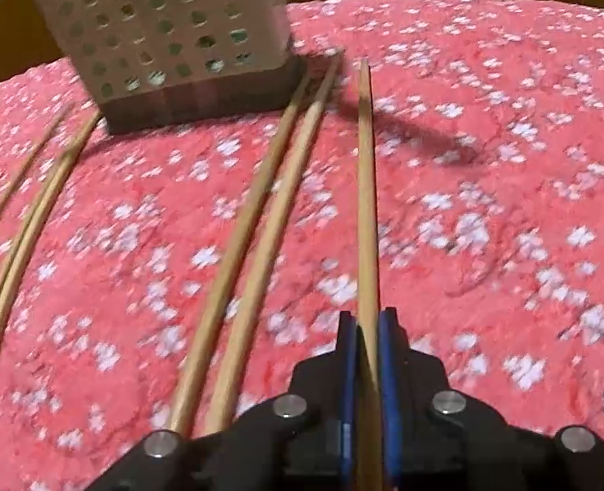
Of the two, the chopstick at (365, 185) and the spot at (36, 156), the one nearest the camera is the chopstick at (365, 185).
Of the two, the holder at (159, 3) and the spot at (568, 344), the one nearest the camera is the spot at (568, 344).
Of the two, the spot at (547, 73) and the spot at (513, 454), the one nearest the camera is the spot at (513, 454).
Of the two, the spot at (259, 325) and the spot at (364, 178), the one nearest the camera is the spot at (259, 325).
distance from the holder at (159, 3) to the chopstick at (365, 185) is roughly 134 millimeters
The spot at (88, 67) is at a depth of 204 millimeters.
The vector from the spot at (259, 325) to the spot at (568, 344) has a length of 103 millimeters.
